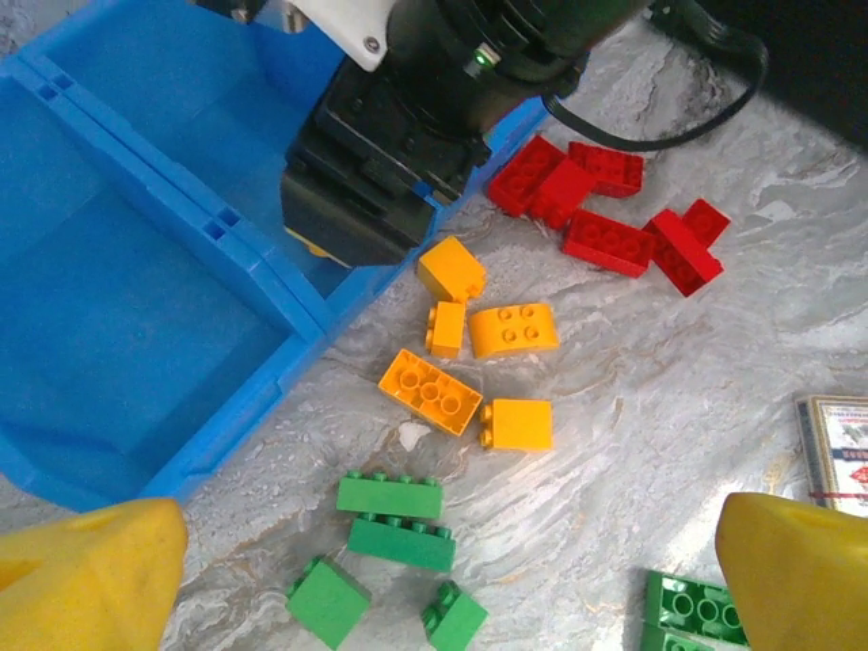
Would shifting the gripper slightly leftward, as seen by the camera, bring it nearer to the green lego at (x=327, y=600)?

yes

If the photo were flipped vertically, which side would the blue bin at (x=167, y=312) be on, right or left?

left

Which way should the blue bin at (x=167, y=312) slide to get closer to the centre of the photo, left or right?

right

